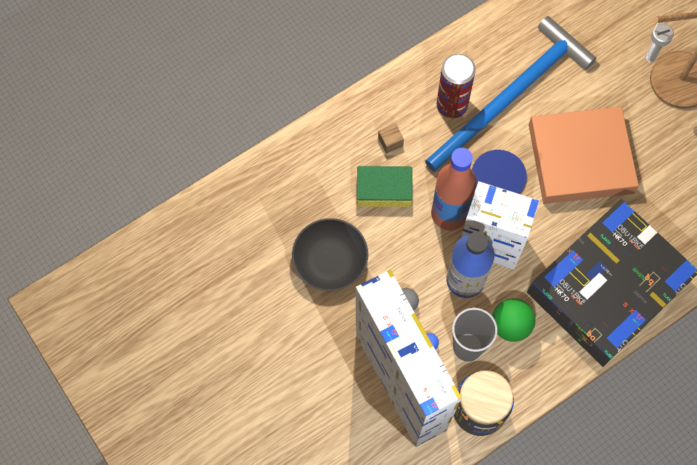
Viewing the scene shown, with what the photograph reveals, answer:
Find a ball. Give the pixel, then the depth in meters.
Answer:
(514, 320), 1.706 meters

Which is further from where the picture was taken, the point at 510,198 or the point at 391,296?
the point at 510,198

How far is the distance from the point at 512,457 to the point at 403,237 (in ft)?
3.124

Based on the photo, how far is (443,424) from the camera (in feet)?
5.333

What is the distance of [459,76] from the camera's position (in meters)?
1.764

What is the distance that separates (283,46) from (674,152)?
4.327ft

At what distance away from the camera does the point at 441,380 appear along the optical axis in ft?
4.824

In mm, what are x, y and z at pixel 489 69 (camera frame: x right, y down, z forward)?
(239, -276, 1917)

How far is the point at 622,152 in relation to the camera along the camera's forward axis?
1827 mm

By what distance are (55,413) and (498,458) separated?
1024mm

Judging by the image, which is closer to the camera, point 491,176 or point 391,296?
point 391,296

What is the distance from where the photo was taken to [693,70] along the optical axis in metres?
1.897

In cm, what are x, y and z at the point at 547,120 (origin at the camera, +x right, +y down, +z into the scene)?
(32.4, -18.3, 184.6)

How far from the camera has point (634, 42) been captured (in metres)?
1.931

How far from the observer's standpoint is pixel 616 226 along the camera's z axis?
176.0 centimetres

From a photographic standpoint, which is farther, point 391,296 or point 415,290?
point 415,290

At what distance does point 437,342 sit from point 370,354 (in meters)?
0.109

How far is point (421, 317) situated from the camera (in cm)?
177.6
